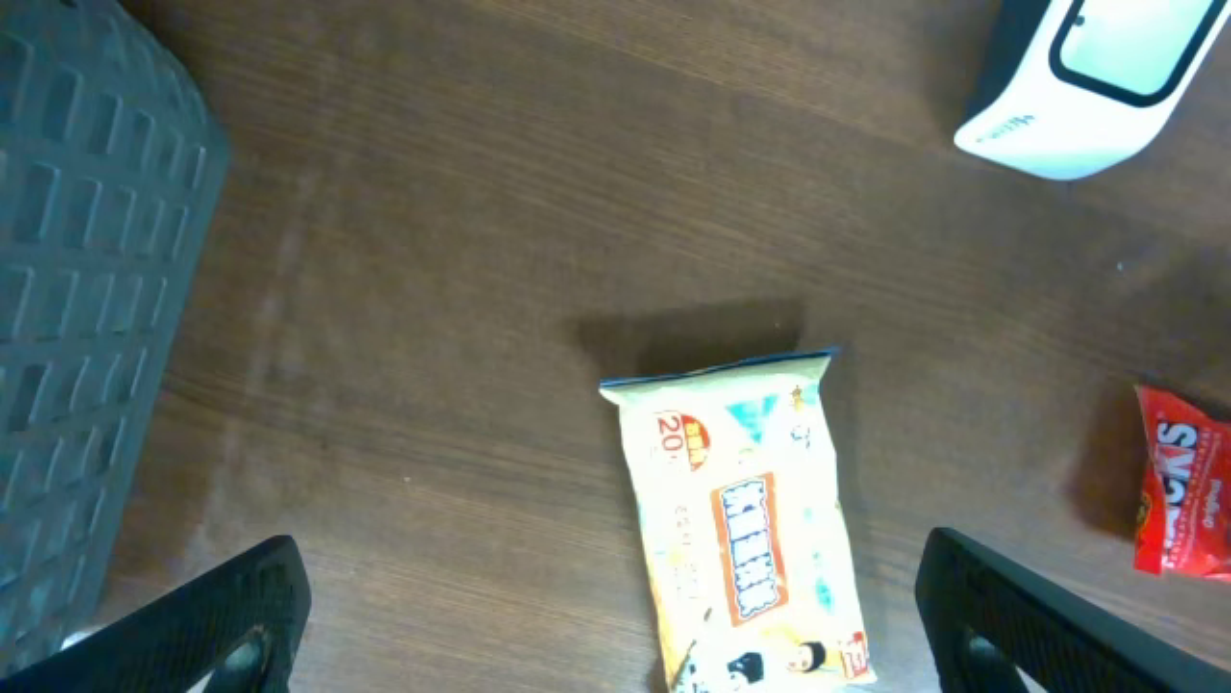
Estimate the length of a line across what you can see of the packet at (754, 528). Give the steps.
Physical span ≈ 11.8 cm
Edge pixels: (645, 544), (841, 517)
Apparent span = sqrt((841 - 645)^2 + (544 - 517)^2) = 198 px
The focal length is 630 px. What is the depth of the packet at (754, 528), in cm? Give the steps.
Distance from the camera = focal length * physical span / apparent span = 630 * 11.8 / 198 = 37.5 cm
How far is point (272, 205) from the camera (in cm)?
35.9
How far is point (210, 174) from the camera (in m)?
0.331
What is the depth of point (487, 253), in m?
0.371
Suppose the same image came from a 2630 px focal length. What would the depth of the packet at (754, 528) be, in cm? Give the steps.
Distance from the camera = focal length * physical span / apparent span = 2630 * 11.8 / 198 = 156.7 cm
